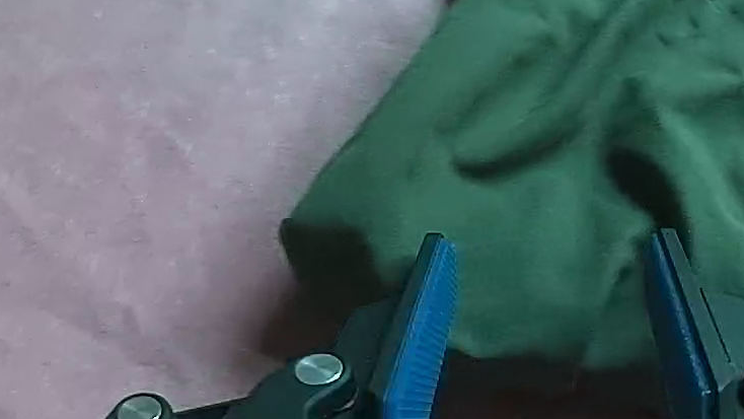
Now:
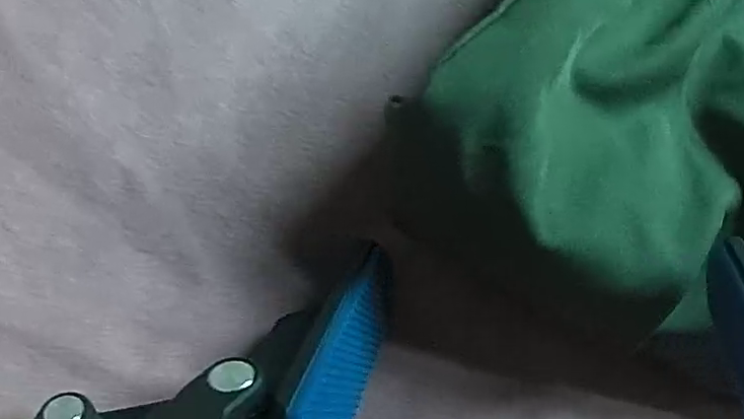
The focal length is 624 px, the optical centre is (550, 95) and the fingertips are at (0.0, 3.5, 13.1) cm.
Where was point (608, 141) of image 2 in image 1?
[491, 212]
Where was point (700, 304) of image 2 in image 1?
[636, 333]
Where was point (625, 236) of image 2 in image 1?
[509, 298]
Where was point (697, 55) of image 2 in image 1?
[593, 104]
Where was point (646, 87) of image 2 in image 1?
[534, 151]
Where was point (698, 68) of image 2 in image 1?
[597, 116]
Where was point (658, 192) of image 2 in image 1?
[549, 246]
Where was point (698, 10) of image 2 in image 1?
[582, 63]
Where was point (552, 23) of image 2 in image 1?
[399, 127]
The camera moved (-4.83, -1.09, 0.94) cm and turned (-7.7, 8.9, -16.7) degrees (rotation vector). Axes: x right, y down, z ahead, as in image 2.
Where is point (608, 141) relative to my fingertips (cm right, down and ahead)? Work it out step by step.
Same point in image 1: (491, 212)
Lens distortion: small
Without the rotation = (491, 212) rotated by (7.7, -8.9, 16.7) degrees = (374, 94)
Disparity in x = 374 - 608 = -234 px
Pixels from centre = 374 - 550 = -176 px
Depth = (focal length * move right - pixels from centre * move ahead) / disparity = (624 * (-4.83) - (-176) * 0.94) / (-234) = (-3013.92 - (-165.44)) / (-234) = -2848.48 / (-234) = 12.2 cm
Right of the camera = (x - centre x) * depth / focal length = (608 - 550) * 12.2 / 624 = 1.1 cm
Down from the camera = (y - centre y) * depth / focal length = (141 - 95) * 12.2 / 624 = 0.9 cm
Offset = (right, down, depth) - fingertips = (1.1, 0.9, 12.2) - (0.0, 3.5, 13.1) = (1.1, -2.6, -0.9) cm
If I closed now, would that point be between the fingertips? no
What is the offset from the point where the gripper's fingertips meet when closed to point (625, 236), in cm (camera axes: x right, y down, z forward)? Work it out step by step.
Same point in image 1: (509, 298)
Lens distortion: small
Without the rotation = (509, 298) rotated by (7.7, -8.9, 16.7) degrees = (369, 180)
Disparity in x = 369 - 625 = -256 px
Pixels from centre = 369 - 550 = -181 px
Depth = (focal length * move right - pixels from centre * move ahead) / disparity = (624 * (-4.83) - (-181) * 0.94) / (-256) = (-3013.92 - (-170.14)) / (-256) = -2843.78 / (-256) = 11.1 cm
Right of the camera = (x - centre x) * depth / focal length = (625 - 550) * 11.1 / 624 = 1.3 cm
Down from the camera = (y - centre y) * depth / focal length = (236 - 95) * 11.1 / 624 = 2.5 cm
Offset = (right, down, depth) - fingertips = (1.3, 2.5, 11.1) - (0.0, 3.5, 13.1) = (1.3, -1.0, -2.0) cm
If I closed now, would that point be between the fingertips? maybe
